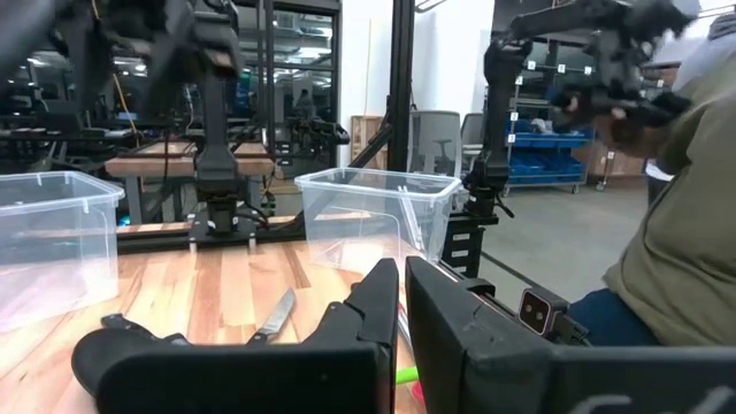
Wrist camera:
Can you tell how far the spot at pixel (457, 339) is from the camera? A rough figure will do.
0.06 metres
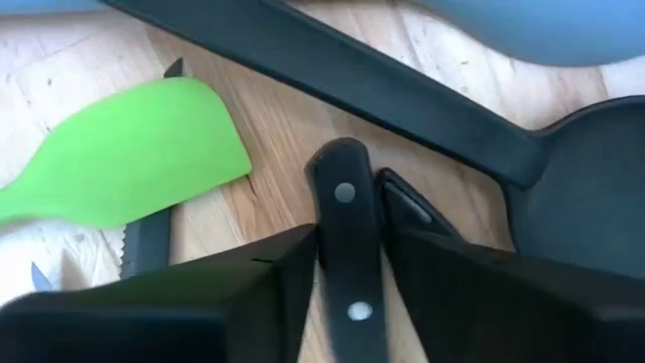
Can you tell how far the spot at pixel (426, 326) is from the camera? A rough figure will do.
0.08 metres
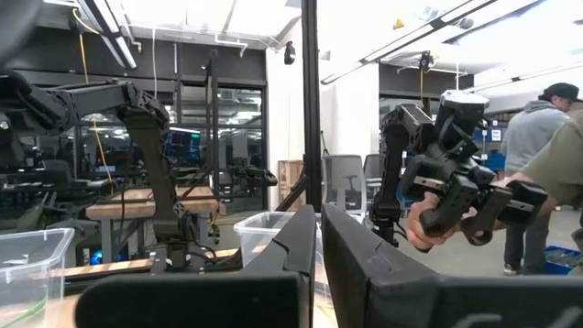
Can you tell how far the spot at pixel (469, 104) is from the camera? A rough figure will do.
0.40 metres
